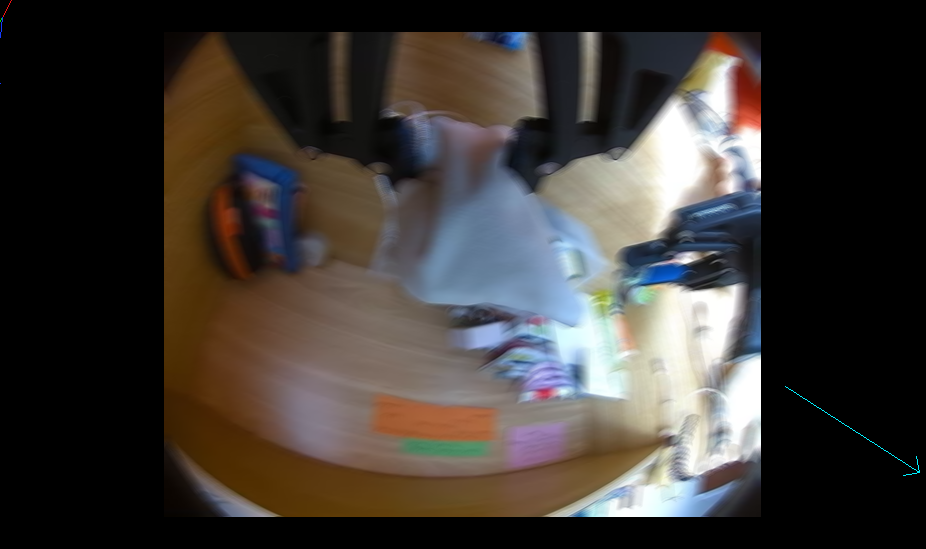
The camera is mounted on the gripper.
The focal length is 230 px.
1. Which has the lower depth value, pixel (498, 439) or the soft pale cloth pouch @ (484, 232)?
the soft pale cloth pouch @ (484, 232)
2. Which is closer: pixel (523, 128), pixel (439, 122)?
pixel (523, 128)
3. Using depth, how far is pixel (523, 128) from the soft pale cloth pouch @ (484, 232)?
about 1.5 inches
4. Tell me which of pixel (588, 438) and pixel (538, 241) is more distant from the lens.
pixel (588, 438)
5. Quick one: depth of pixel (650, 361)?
about 12.9 inches
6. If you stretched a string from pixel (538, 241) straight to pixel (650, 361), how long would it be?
about 18.7 inches
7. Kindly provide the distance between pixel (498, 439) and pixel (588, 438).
about 10.0 inches
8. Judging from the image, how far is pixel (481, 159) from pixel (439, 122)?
about 1.4 inches
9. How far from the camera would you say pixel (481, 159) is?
about 3.1 inches
